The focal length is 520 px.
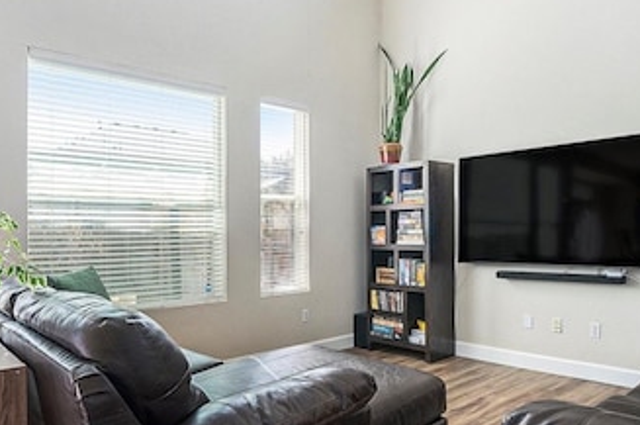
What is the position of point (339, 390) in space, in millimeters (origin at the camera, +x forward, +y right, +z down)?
(1833, 71, 638)

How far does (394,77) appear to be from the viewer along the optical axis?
17.2ft

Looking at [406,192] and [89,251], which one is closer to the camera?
[89,251]

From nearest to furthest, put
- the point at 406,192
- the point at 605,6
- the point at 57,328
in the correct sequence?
the point at 57,328 < the point at 605,6 < the point at 406,192

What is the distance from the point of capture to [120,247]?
3.71 m

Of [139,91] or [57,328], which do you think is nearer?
[57,328]

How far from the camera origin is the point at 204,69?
4114 millimetres

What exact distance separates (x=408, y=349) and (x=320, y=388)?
123 inches

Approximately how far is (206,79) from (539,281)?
3.10 m

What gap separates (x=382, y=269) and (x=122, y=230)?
242 cm

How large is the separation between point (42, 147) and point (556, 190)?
12.0ft

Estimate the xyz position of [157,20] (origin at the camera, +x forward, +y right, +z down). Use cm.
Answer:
(389, -119, -140)

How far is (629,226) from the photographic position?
11.9ft

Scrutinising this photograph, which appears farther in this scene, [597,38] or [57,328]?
[597,38]

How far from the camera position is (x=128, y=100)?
3787 mm

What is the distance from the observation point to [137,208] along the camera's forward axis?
3.82 meters

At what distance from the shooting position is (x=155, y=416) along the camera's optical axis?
59.8 inches

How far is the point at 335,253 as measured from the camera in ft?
16.3

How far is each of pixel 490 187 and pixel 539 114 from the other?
0.69m

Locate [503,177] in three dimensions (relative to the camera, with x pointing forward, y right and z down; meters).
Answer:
(4.35, 1.53, -0.28)

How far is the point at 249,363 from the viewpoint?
107 inches

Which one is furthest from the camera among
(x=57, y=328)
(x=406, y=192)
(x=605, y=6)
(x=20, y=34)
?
(x=406, y=192)

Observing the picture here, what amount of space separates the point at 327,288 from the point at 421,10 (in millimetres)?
2831
